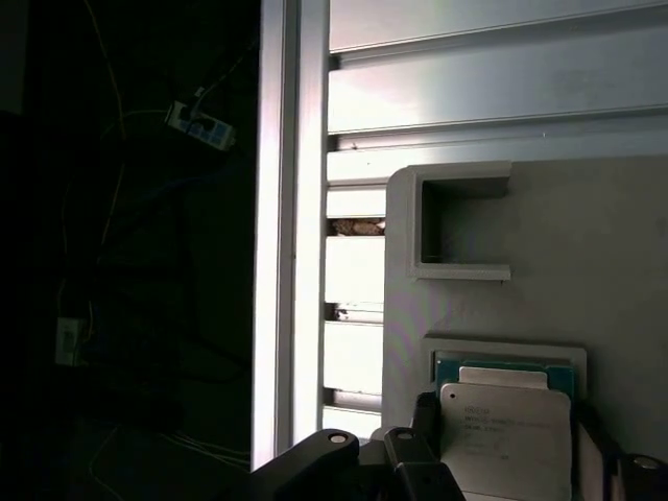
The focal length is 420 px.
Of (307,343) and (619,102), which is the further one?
(307,343)

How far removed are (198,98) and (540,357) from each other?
129.2 cm

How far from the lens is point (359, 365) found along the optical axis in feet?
0.665

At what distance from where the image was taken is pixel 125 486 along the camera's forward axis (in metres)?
1.354

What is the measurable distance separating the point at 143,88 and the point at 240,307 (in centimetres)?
82.0

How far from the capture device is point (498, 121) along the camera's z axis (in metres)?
0.172

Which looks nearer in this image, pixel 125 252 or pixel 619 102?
pixel 619 102

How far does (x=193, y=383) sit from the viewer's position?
122.7 centimetres

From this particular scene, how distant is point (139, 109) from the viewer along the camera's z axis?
1376 millimetres

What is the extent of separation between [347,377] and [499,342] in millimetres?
77

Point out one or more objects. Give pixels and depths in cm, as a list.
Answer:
- pale raised nest [507, 353]: 16.1 cm
- cpu [505, 443]: 15.2 cm

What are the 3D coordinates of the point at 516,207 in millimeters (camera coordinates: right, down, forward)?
(73, -20, 163)

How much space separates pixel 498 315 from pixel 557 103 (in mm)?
86

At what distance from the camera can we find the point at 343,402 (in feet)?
0.682

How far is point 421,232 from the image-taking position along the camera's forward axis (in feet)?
0.551

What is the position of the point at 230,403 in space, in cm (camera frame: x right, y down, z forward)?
(-29.0, 41.3, 117.6)

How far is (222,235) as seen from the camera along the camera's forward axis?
1189 millimetres
